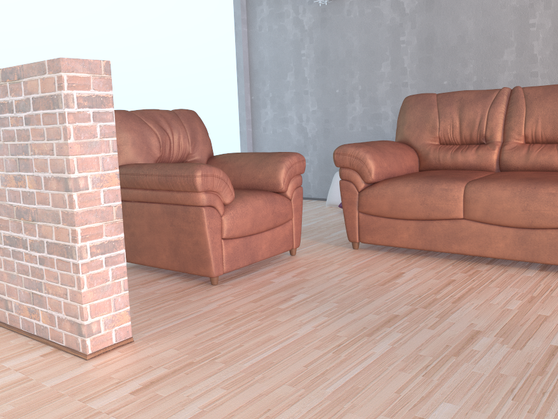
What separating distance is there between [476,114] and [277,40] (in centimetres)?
268

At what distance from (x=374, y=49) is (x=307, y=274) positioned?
112 inches

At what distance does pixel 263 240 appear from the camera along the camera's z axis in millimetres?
3129

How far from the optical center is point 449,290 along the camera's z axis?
2649mm

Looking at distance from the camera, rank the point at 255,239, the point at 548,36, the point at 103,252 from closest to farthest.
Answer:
the point at 103,252 → the point at 255,239 → the point at 548,36

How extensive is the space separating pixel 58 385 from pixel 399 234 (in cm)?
210

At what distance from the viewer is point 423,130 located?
3.85 m

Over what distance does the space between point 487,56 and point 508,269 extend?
2250 millimetres

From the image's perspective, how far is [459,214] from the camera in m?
3.07

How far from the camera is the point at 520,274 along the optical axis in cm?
286

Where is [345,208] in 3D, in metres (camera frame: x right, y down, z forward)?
(0.41, 0.00, 3.50)

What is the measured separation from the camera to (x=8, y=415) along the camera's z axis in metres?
1.64

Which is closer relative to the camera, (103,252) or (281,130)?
(103,252)

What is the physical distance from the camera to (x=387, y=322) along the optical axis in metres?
2.28

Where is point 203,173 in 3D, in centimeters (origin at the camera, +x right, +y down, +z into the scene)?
(-37, -17, 270)

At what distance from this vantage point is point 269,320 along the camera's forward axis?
2340mm

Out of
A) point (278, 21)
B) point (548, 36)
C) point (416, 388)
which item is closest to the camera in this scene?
point (416, 388)

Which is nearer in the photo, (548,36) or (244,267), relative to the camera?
(244,267)

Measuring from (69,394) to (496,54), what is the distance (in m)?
4.04

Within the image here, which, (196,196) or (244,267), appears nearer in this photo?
(196,196)

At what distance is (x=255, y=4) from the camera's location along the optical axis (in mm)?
5821

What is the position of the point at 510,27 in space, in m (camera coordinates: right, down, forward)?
(1.79, -1.41, 4.40)

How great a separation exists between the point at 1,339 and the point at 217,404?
1.09 meters
